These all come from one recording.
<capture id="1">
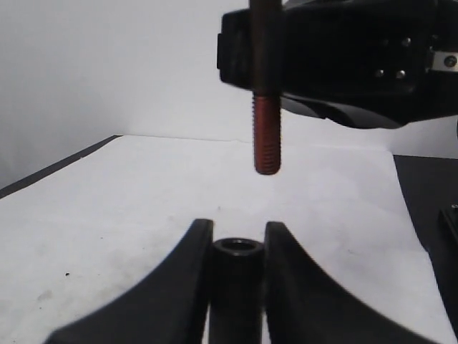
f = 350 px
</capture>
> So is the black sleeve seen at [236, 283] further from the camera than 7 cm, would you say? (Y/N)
Y
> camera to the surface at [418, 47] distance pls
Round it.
Approximately 13 cm
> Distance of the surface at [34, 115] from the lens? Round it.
Approximately 89 cm
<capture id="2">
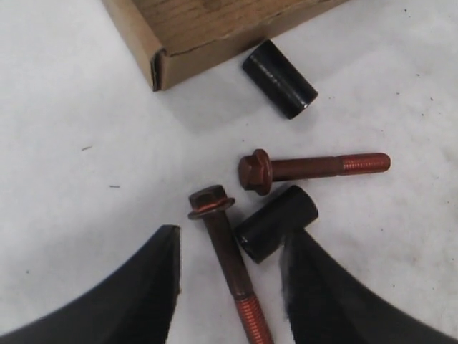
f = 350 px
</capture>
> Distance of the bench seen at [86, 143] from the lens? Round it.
Approximately 15 cm
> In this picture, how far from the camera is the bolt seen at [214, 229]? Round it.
Approximately 15 cm
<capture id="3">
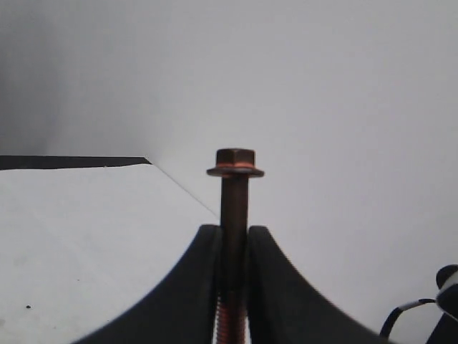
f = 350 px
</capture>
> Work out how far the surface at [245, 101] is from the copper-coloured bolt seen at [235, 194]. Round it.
Approximately 60 cm
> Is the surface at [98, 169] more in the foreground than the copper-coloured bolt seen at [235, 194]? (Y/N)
N
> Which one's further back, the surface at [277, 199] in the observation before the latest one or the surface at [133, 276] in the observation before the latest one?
The surface at [277, 199] in the observation before the latest one
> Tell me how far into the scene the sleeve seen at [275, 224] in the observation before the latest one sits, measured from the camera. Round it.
Approximately 15 cm
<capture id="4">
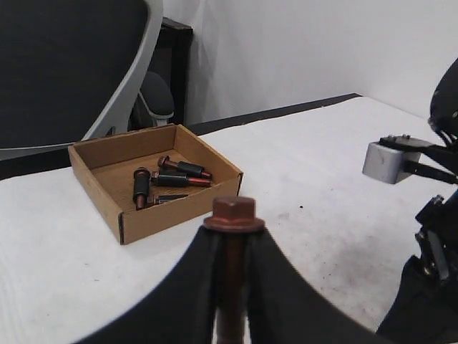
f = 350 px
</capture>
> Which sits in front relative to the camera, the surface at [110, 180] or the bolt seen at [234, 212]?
The bolt seen at [234, 212]
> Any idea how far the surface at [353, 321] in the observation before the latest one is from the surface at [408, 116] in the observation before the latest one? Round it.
Approximately 58 cm
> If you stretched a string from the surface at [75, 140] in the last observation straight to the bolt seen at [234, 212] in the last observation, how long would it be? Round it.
Approximately 71 cm
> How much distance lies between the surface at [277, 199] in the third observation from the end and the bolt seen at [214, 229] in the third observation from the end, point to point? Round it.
Approximately 3 cm
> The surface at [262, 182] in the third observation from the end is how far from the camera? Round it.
Approximately 15 cm
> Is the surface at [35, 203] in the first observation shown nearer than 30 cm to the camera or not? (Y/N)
N
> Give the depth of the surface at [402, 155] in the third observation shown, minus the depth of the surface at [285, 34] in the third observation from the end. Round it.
41 cm
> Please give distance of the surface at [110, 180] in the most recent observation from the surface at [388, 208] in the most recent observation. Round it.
Approximately 36 cm
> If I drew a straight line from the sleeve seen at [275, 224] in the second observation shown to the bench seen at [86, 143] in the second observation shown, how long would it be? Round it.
Approximately 9 cm
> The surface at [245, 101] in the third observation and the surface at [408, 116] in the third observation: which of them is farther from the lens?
The surface at [245, 101] in the third observation
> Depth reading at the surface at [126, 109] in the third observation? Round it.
Approximately 86 cm
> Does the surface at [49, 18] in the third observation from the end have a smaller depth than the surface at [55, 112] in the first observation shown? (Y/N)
Y
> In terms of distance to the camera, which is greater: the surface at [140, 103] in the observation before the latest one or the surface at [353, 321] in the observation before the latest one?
The surface at [140, 103] in the observation before the latest one
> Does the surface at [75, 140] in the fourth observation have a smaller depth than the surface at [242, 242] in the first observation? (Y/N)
N
